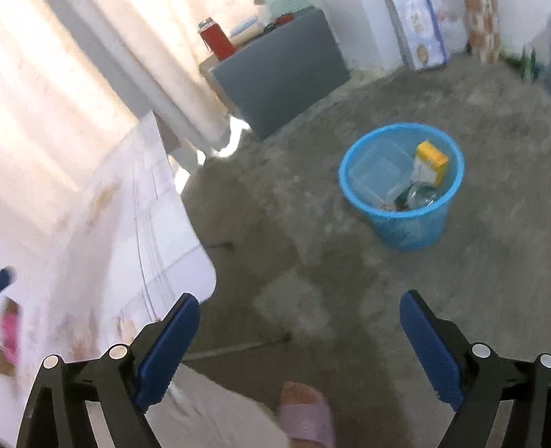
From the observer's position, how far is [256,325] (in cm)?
68.7

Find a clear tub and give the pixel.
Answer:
(376, 172)

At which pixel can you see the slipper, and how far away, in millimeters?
[311, 430], 400 millimeters

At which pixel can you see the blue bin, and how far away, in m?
(402, 187), 0.560 m

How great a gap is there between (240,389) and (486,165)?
931mm

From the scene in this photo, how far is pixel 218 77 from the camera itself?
0.896 m

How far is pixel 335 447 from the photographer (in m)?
0.432

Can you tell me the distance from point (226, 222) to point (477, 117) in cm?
98.3

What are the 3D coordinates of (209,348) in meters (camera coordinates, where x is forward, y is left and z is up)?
(0.712, 0.200, -0.365)

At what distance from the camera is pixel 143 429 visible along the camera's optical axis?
0.040 m

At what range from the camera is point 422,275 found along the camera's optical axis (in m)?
0.548

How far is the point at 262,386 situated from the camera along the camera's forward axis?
58.3 centimetres

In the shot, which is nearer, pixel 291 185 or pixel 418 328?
pixel 418 328

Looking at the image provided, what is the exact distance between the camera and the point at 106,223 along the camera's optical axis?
36.3cm

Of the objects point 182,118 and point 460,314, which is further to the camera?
point 182,118

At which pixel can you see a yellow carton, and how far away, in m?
(431, 159), 0.487 m

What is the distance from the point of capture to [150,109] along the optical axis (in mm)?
1026

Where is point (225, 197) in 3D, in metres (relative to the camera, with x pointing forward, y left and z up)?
(1.031, 0.198, 0.103)

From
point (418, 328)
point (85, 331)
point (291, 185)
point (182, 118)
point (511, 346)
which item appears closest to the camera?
point (418, 328)

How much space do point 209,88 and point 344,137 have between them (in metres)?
0.689

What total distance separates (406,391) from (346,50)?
1377 millimetres
